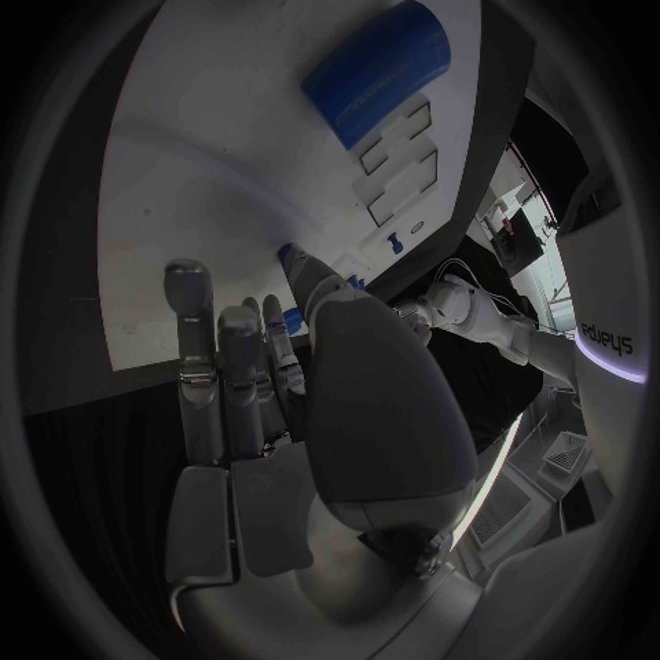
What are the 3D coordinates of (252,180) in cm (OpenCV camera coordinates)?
(-4.0, -6.5, 8.4)

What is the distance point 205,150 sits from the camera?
0.190ft

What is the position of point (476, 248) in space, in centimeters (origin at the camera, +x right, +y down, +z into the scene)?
(119.5, -51.0, 111.2)

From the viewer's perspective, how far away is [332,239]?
0.574 feet

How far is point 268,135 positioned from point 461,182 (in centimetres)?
25.6

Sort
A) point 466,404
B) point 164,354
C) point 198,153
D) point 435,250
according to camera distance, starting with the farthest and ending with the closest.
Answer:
point 466,404 → point 435,250 → point 164,354 → point 198,153

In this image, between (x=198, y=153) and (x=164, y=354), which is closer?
(x=198, y=153)

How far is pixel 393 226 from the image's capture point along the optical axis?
0.198 m

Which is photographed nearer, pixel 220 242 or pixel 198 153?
pixel 198 153

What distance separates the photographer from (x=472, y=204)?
10.46 inches

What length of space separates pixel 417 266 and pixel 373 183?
1.369ft

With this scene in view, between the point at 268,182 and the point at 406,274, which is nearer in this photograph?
the point at 268,182

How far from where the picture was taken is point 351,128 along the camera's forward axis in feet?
0.183

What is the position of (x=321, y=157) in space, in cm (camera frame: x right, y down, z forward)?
(-0.2, -8.4, 9.4)

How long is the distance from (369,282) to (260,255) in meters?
0.268

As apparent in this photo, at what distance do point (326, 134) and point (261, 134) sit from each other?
0.037 m

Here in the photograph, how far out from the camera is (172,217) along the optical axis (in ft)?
0.204

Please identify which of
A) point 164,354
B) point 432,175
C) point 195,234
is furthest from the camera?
point 164,354

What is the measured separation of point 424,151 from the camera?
9.8 centimetres

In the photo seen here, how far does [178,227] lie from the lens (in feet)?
0.223

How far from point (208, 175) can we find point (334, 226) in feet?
0.385

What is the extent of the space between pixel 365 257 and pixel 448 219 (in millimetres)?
201

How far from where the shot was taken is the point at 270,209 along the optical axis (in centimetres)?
9.6
